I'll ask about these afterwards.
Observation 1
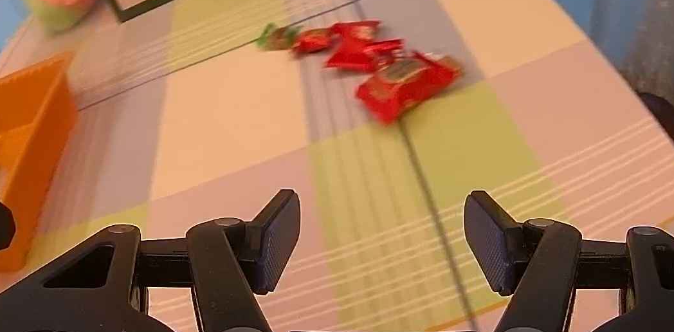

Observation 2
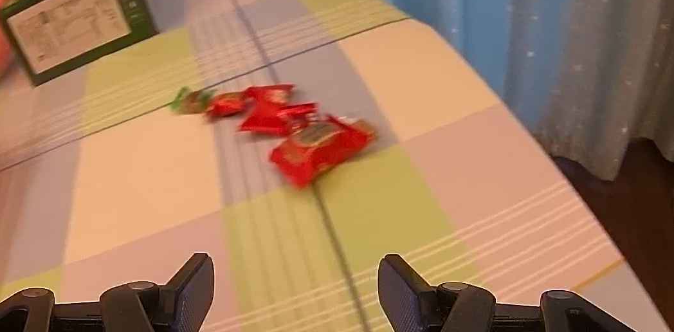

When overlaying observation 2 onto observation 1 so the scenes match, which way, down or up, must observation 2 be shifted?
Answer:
up
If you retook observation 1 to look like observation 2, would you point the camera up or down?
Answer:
up
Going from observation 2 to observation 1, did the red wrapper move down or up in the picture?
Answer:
up
